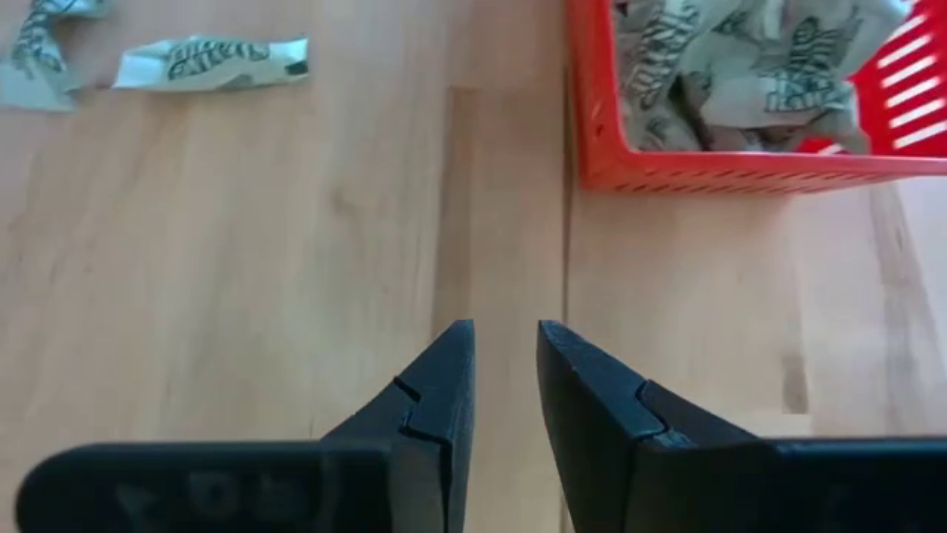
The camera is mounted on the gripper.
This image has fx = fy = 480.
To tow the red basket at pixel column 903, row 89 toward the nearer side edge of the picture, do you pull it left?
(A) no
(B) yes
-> (A) no
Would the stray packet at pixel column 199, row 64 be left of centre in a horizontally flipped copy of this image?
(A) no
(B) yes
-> (A) no
